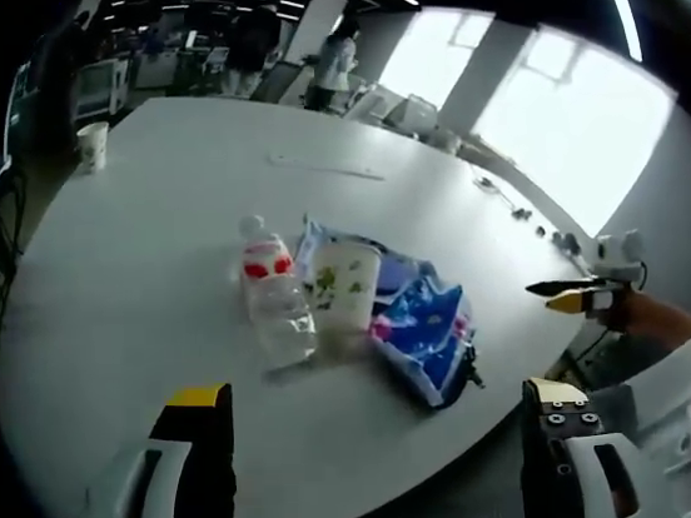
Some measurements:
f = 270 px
Question: Could you tell me the width of the paper cup at x=346, y=268?
Answer: 0.060 metres

Question: what depth is the blue snack bag at x=423, y=330 at
Answer: 0.272 metres

Question: Compute the depth of the paper cup at x=346, y=268 in camera coordinates.
Answer: 0.248 metres

